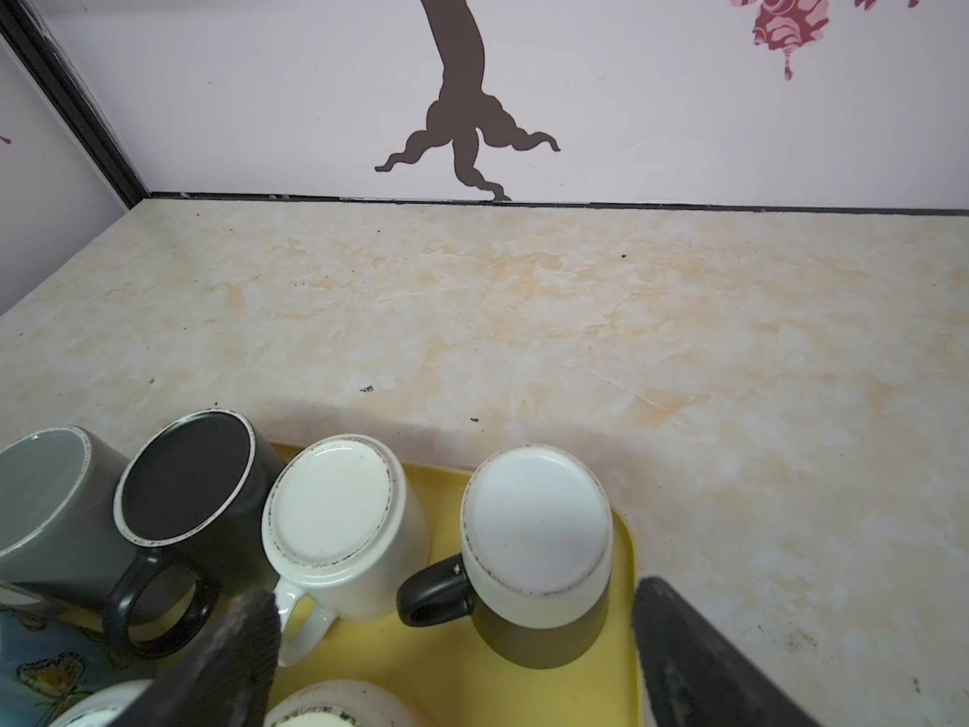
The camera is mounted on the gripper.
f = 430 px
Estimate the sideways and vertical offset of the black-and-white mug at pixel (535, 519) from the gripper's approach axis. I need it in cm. 3.8 cm right and 5.8 cm down
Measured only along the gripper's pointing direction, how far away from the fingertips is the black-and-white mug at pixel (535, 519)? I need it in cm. 7.9 cm
